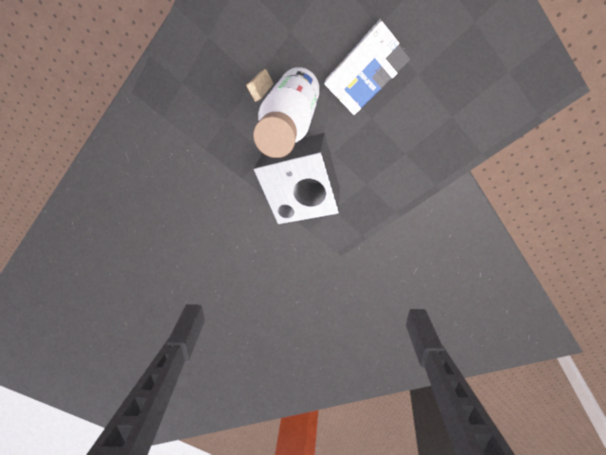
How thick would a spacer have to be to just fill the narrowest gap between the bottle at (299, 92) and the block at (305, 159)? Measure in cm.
3.0 cm
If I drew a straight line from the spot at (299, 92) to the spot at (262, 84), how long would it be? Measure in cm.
6.1 cm
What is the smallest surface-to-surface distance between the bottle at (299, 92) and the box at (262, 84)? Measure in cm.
0.7 cm
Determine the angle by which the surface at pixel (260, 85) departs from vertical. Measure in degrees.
0°
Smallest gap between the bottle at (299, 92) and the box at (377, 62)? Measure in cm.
0.8 cm
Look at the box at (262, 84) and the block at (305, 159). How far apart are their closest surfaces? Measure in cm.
6.3 cm
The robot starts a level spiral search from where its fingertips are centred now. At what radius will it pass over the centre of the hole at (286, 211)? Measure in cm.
9.4 cm
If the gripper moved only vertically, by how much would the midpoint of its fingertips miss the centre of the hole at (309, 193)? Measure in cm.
5.8 cm
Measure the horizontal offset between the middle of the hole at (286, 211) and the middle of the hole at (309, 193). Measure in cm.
3.8 cm
